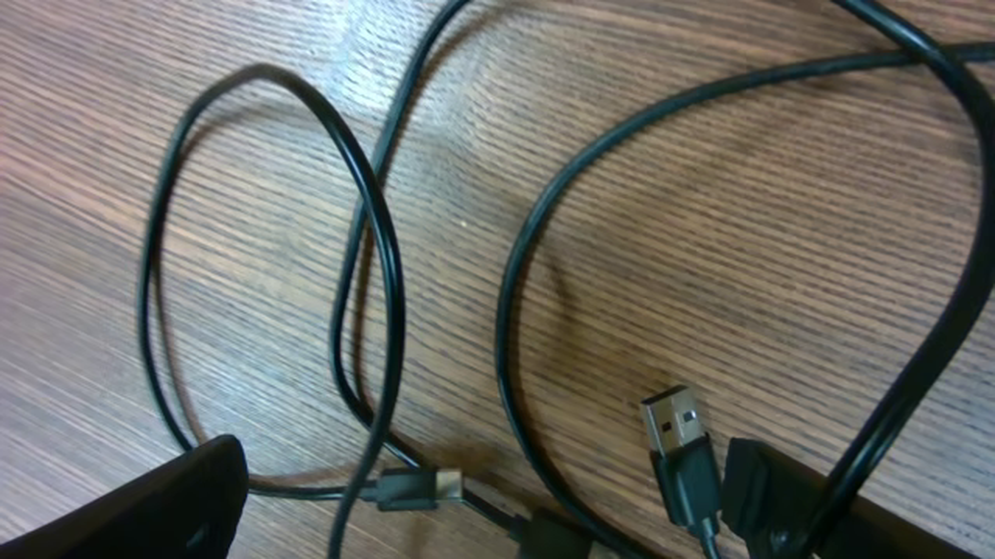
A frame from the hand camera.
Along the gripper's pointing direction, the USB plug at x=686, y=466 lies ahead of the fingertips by 0.5 in.
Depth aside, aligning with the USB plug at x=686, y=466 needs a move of 1.7 in to the right and 0.6 in down.
